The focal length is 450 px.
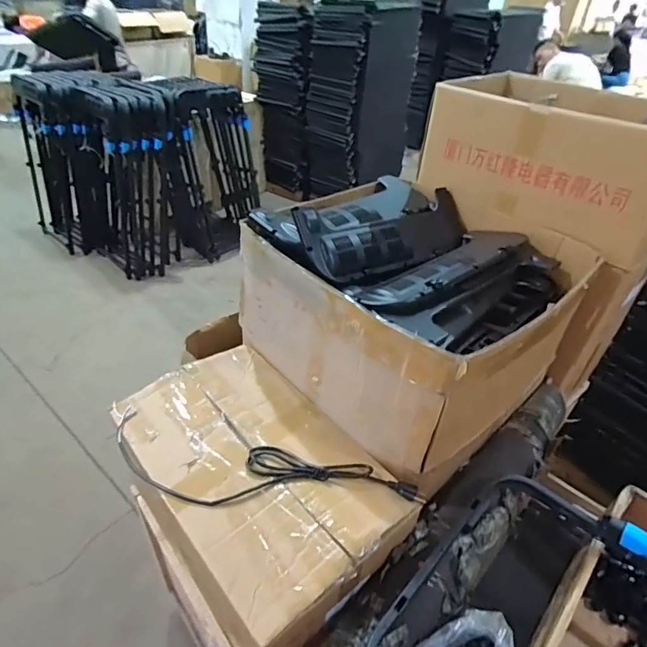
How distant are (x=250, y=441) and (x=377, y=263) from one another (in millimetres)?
448

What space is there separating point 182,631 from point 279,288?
1.153 metres

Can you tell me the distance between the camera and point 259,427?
86.5 centimetres

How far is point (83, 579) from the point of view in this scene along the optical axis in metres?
1.647

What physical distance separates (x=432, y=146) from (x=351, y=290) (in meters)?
0.512

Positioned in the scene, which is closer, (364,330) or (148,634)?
(364,330)

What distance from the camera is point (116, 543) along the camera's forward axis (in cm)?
168.5

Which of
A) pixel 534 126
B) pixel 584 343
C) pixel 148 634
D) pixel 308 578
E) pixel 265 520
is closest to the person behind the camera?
pixel 308 578

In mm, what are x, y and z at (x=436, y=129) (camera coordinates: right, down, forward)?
(268, -462, 1120)

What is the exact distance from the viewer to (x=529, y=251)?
1.010 m

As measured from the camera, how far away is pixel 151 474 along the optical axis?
0.770 meters

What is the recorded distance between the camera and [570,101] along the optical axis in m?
1.235

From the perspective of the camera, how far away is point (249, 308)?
1002 mm

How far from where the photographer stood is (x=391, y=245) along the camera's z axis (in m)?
0.978

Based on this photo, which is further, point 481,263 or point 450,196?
point 450,196

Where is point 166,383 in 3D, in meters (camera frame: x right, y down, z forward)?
(-0.329, 0.126, 0.921)

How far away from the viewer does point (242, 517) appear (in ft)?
2.340

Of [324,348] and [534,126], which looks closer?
[324,348]

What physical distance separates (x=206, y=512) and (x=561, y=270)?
0.883 metres

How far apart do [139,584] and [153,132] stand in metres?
2.274

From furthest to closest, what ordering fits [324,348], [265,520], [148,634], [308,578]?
[148,634] → [324,348] → [265,520] → [308,578]

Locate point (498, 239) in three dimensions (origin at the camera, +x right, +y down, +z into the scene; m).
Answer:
(0.409, -0.195, 1.081)

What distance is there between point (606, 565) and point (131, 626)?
4.467ft
